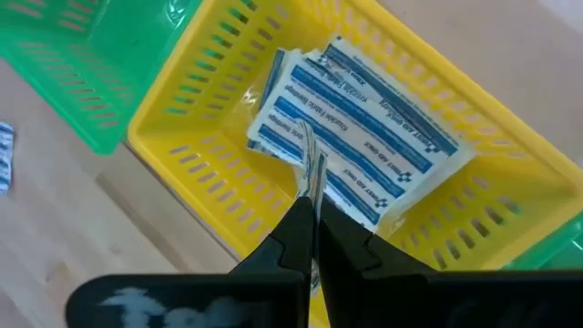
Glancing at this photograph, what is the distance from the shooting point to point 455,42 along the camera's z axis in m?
0.147

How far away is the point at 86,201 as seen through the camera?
0.238 metres

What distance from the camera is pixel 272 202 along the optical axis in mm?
170

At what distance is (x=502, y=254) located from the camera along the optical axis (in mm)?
103

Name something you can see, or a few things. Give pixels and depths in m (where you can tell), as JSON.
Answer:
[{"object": "blue-striped packets", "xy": [365, 137], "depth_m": 0.144}, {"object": "thin white paper packet", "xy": [308, 156]}]

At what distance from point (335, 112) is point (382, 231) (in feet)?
0.214

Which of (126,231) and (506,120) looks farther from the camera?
(126,231)

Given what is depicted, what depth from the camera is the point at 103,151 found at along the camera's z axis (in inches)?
5.87

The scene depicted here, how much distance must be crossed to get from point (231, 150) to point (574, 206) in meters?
0.156

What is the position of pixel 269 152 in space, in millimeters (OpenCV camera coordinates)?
(-12, -5, 165)

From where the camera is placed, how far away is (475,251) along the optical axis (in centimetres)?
11.4

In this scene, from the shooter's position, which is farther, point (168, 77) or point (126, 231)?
point (126, 231)

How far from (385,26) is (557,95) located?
99 mm

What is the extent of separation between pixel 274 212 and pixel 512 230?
10.7cm

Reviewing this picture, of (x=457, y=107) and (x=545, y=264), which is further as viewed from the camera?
(x=545, y=264)

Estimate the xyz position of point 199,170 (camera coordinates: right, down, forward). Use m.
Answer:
(-0.047, 0.004, 0.152)

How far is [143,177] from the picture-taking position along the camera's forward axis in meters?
0.217

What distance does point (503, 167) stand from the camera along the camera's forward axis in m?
0.121
